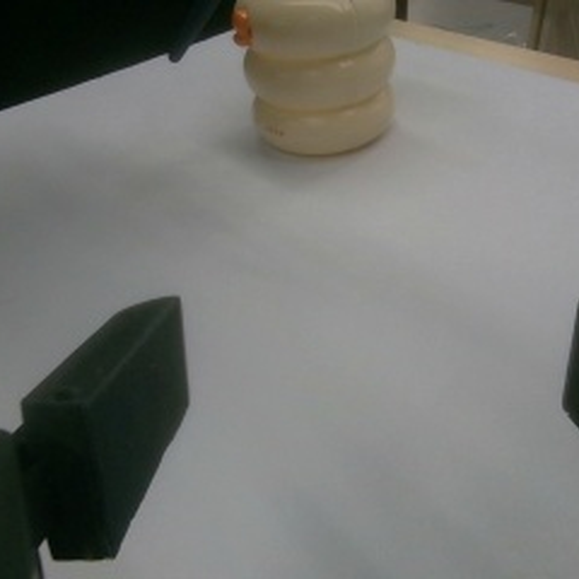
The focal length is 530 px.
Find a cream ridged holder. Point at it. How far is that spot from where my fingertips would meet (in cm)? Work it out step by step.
Where the fingertips would meet: at (368, 330), depth ≈ 11.2 cm
Cream ridged holder: at (324, 75), depth ≈ 32.1 cm
Forward = object depth − fingertip depth = 32.1 − 11.2 = 20.9 cm
Right of the fingertips ≈ -1.0 cm
Down from the fingertips ≈ -14.0 cm
Straight-line distance = √(forward² + right² + down²) = √(20.9² + (-1.0)² + (-14.0)²) = 25.2 cm
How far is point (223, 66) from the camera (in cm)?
49.4
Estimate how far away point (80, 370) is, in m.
0.072
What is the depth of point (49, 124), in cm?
43.0
